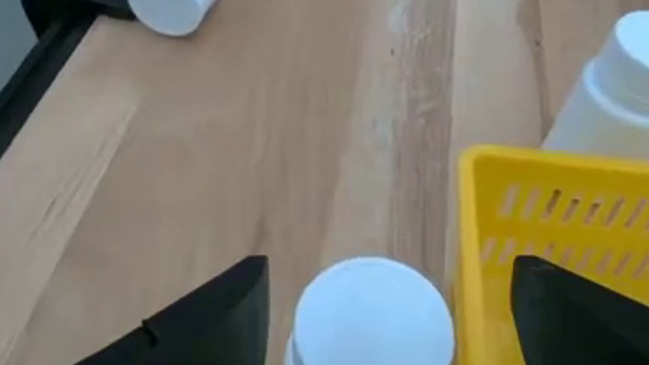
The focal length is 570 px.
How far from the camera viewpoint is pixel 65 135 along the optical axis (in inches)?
9.61

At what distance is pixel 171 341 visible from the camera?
70 millimetres

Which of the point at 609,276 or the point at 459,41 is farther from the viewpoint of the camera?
the point at 459,41

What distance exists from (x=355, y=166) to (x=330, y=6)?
111 mm

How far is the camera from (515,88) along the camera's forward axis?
0.276 m

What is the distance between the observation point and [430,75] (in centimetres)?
27.8

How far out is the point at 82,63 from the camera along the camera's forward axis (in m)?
0.271

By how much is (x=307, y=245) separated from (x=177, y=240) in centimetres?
5.0

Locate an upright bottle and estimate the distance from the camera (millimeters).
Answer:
(368, 362), 119 millimeters

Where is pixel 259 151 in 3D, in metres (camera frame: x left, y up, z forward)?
(0.028, 0.013, 0.244)

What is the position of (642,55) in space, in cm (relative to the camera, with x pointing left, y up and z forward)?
(-10.6, 4.2, 18.5)

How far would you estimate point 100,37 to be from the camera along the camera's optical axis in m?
0.283

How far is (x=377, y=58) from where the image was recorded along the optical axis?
28.4 cm

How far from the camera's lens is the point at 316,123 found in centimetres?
25.6

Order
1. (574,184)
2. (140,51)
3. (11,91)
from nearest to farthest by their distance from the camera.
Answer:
1. (574,184)
2. (11,91)
3. (140,51)

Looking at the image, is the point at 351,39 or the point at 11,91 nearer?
the point at 11,91

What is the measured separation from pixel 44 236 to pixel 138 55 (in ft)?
0.343

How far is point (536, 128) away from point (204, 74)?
0.158 m
